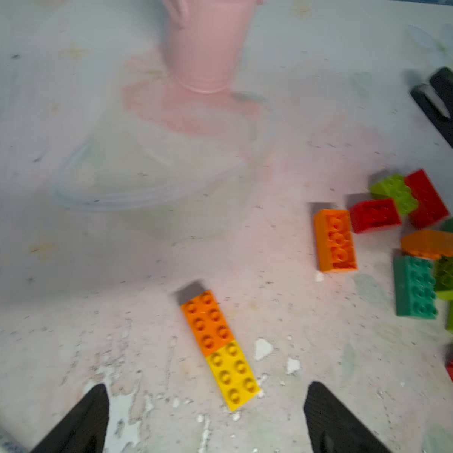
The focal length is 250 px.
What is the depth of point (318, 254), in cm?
28.3
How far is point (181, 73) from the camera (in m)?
0.295
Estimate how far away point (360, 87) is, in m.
0.364
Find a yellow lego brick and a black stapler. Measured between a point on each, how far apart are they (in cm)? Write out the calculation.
Yellow lego brick: pixel (233, 375), depth ≈ 22.7 cm
Black stapler: pixel (450, 104), depth ≈ 34.4 cm
Gap across the image ≈ 42.0 cm
Depth gap = 34.4 − 22.7 = 11.7 cm
Straight-line distance = √(gap across the image² + depth gap²) = √(42.0² + 11.7²) = 43.6 cm
